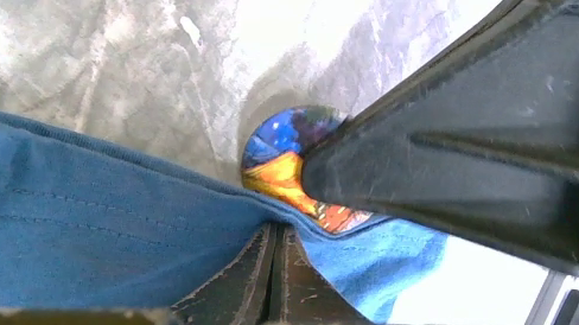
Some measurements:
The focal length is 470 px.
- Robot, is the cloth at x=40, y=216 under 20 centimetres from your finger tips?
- Yes
